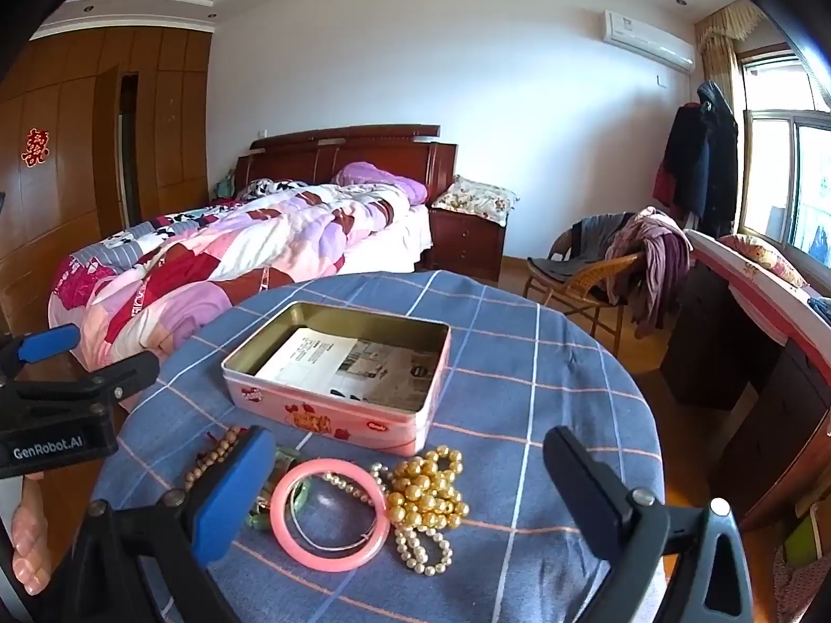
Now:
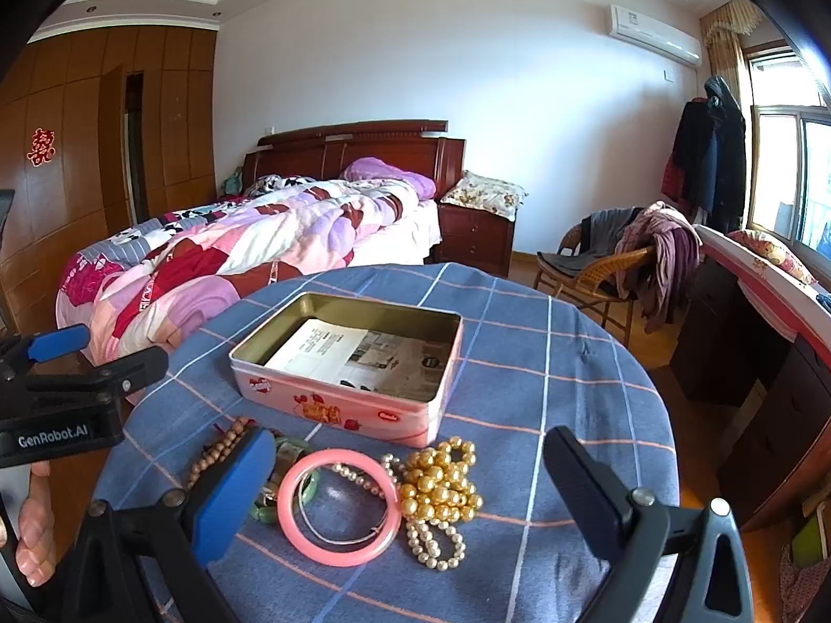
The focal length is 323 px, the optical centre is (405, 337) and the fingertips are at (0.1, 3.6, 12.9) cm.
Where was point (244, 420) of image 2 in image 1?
[237, 429]
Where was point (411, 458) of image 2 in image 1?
[399, 467]
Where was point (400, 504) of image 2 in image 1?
[388, 511]
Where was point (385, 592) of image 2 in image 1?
[375, 596]
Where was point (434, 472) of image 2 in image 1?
[422, 481]
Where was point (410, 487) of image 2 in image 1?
[398, 496]
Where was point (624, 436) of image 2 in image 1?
[610, 445]
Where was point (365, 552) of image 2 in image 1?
[355, 558]
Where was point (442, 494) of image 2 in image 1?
[429, 502]
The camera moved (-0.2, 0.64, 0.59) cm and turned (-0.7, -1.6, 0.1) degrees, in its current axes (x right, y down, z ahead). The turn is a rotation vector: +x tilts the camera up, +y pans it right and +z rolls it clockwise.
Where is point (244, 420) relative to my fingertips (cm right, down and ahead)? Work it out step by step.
Match in image 1: (237, 429)
Lens distortion: too large to triangulate
Depth ~ 22.5 cm
Right of the camera ~ -12.6 cm
Down from the camera ~ 6.5 cm
From the fingertips = (right, down, depth) - fingertips = (-12.6, 6.5, 22.5) - (0.1, 3.6, 12.9) = (-12.7, 2.9, 9.6) cm
Between the fingers? no
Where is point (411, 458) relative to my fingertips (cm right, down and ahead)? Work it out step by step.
Match in image 1: (399, 467)
Lens distortion: small
Corrected for the turn = (399, 467) rotated by (0.7, 1.6, -0.1) degrees = (408, 462)
Parallax in y = 462 - 458 = 4 px, too small to triangulate
Depth ~ 21.5 cm
Right of the camera ~ 0.4 cm
Down from the camera ~ 8.5 cm
From the fingertips = (right, down, depth) - fingertips = (0.4, 8.5, 21.5) - (0.1, 3.6, 12.9) = (0.3, 4.9, 8.6) cm
Between the fingers? no
